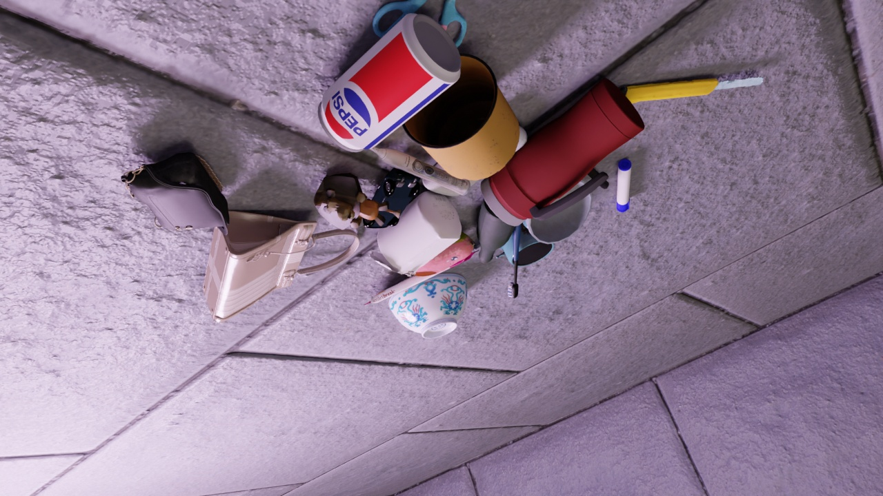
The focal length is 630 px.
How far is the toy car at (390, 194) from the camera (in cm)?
79.0
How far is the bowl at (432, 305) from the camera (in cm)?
111.5
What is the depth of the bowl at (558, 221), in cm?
91.6
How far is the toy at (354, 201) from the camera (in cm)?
74.5
